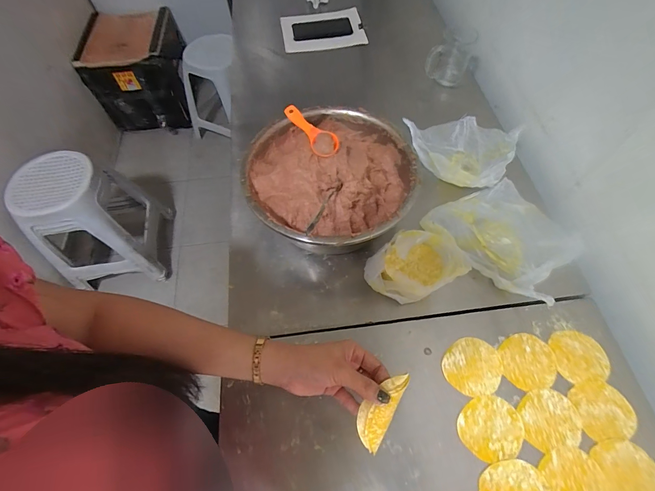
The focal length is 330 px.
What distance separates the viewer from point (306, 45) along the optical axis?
0.880 meters

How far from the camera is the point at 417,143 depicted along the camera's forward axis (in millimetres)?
683

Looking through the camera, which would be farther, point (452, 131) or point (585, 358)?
point (452, 131)

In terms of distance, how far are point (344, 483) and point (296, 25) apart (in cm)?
102.5

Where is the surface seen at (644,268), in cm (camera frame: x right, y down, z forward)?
(47.4, 3.3, 49.7)

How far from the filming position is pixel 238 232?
62.3 cm

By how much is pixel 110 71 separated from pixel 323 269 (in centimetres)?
159.4

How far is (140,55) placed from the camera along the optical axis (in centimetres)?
145.3

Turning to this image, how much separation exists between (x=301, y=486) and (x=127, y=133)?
1.923 metres

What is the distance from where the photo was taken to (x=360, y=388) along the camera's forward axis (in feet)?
1.118

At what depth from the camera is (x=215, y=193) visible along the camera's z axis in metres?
1.633

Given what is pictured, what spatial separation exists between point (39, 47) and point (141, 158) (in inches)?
22.72

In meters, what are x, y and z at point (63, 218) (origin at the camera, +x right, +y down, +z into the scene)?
(-0.870, -0.088, 1.095)

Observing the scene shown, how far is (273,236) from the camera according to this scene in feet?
2.042

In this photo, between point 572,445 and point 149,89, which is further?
point 149,89

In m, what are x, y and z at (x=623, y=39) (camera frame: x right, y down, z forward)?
(0.497, -0.348, 0.559)

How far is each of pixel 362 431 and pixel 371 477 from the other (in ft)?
0.480

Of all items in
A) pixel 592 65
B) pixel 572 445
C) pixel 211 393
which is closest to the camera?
pixel 572 445

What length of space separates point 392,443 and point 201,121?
1.673m

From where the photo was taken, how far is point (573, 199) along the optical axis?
0.592 metres

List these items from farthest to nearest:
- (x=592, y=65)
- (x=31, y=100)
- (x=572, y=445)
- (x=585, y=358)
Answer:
1. (x=31, y=100)
2. (x=592, y=65)
3. (x=585, y=358)
4. (x=572, y=445)

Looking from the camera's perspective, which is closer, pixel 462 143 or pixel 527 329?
pixel 527 329

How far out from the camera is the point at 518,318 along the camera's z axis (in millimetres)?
529
